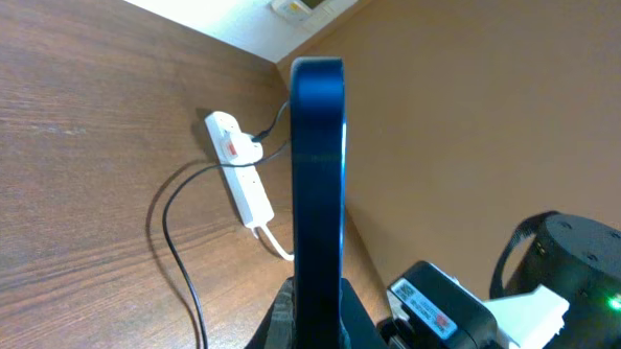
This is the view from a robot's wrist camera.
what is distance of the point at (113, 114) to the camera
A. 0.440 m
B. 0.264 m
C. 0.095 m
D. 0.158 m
A. 0.440 m
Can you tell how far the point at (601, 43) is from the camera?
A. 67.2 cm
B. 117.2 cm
A. 67.2 cm
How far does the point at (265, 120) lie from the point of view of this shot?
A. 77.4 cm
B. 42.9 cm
A. 77.4 cm
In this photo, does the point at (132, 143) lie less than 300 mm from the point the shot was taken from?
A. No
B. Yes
A. No
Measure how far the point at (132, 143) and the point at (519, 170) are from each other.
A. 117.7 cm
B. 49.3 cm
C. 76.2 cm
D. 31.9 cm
C. 76.2 cm
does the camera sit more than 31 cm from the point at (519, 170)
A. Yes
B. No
A. Yes
